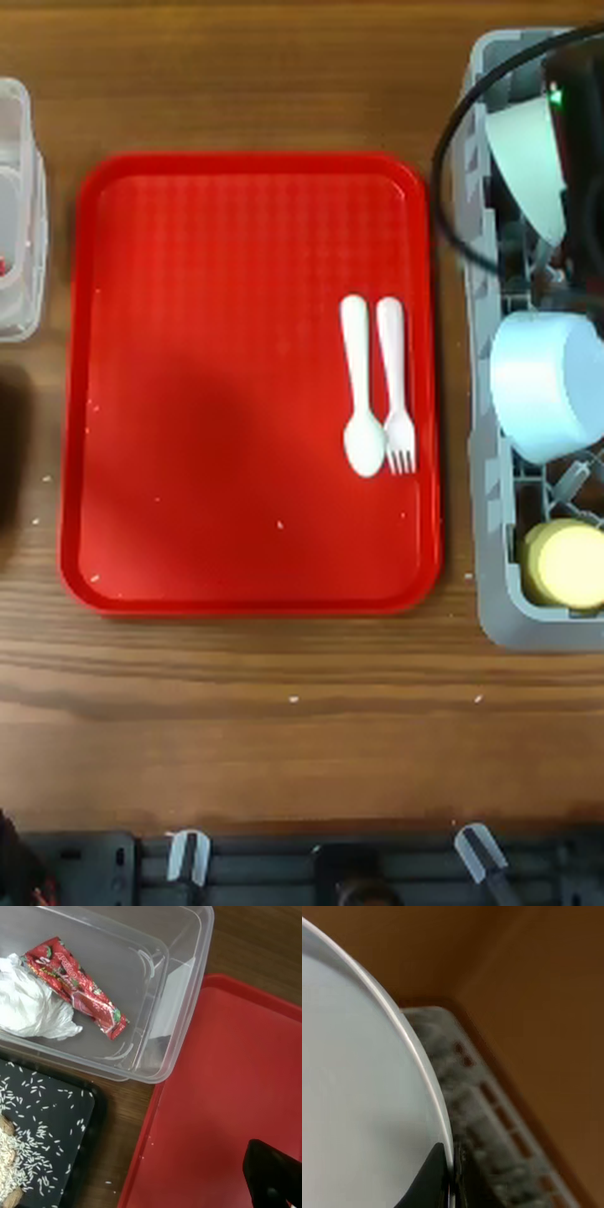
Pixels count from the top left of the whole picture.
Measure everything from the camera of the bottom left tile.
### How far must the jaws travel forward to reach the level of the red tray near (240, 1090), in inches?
9.1 in.

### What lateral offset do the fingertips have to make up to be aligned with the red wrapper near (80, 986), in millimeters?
Left: 39 mm.

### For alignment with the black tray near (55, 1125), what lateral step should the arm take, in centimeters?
Left: 6.8 cm.

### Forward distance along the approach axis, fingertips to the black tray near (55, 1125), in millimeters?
178 mm.

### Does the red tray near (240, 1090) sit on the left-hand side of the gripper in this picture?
No.

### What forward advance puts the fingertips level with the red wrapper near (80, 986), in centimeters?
25.2 cm.

